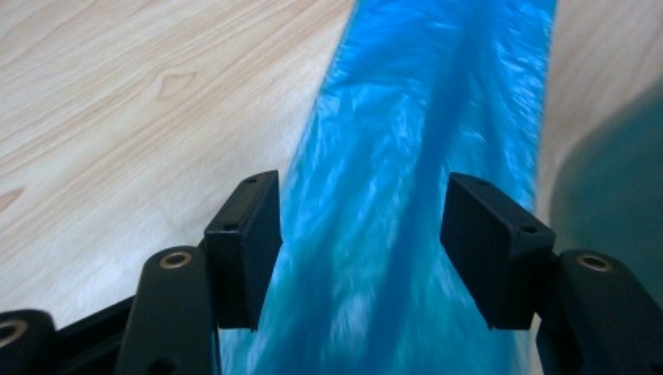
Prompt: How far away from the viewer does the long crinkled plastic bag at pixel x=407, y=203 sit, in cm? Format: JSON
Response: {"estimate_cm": 15.0}

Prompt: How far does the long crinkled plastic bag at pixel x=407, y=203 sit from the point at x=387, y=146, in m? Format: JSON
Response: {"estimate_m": 0.029}

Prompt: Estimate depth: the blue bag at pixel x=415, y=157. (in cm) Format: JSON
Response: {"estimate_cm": 15.9}

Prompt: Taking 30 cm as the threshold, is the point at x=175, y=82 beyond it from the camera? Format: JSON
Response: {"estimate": false}

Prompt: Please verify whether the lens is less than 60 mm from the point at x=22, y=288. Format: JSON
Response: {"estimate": false}

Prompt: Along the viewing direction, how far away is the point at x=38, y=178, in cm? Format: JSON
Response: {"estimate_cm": 13.5}

